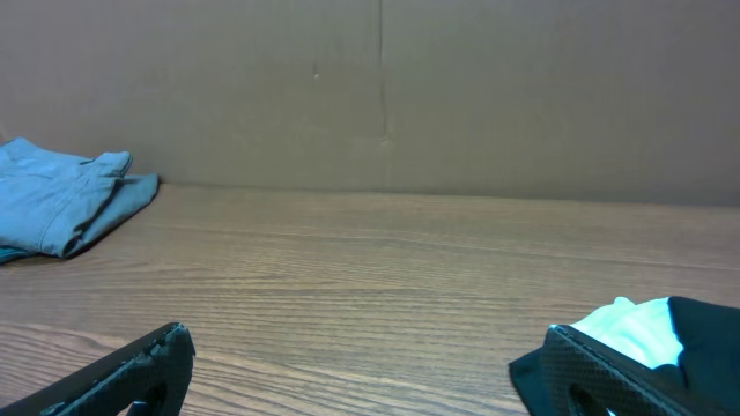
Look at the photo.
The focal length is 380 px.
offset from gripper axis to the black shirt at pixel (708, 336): Right 27.5 centimeters, then down 15.0 centimeters
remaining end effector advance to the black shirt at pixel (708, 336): 16.0 centimeters
